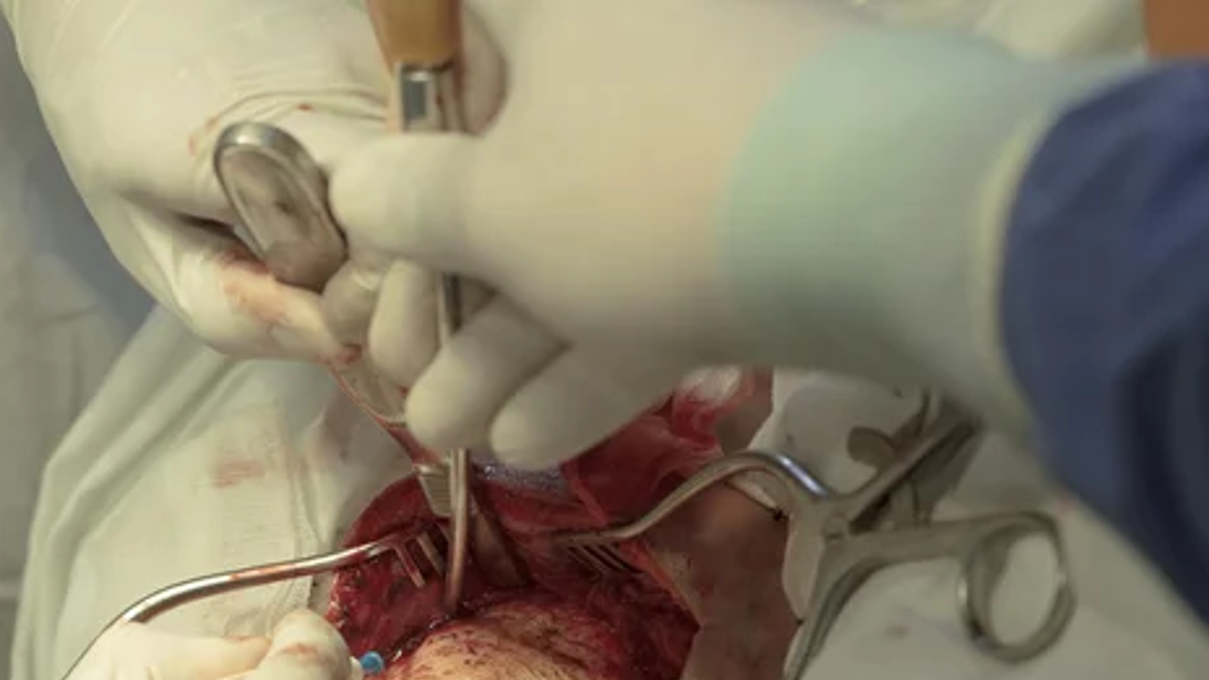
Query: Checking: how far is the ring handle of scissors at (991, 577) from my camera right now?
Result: around 0.492 m
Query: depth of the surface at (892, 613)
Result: around 0.513 m
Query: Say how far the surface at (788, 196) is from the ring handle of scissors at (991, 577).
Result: around 0.116 m
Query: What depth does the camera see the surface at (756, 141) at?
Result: around 0.431 m
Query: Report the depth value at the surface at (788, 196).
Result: around 0.427 m
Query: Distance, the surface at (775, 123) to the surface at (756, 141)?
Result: around 0.005 m
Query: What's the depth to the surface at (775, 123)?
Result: around 0.429 m
